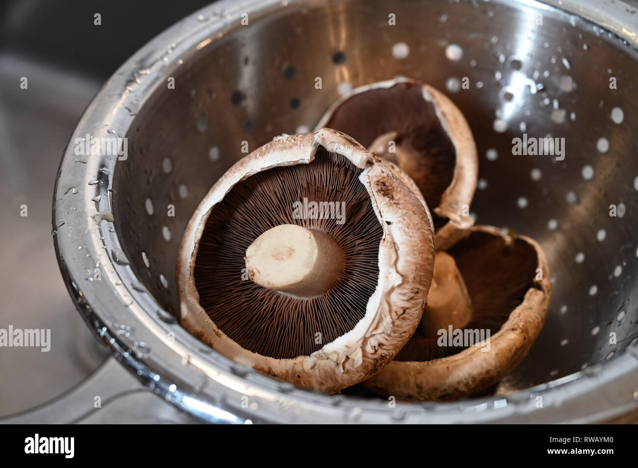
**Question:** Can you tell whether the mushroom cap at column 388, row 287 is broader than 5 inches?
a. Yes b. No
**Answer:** b

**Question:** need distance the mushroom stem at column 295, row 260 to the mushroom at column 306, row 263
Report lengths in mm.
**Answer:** 4 millimetres.

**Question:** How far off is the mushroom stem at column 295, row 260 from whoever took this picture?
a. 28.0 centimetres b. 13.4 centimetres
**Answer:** a

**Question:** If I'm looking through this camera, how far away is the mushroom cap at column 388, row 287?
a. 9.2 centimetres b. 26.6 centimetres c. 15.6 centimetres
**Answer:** b

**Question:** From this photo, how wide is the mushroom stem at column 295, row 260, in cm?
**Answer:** 2.3 centimetres.

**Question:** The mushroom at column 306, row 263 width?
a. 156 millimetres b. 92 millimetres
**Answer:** b

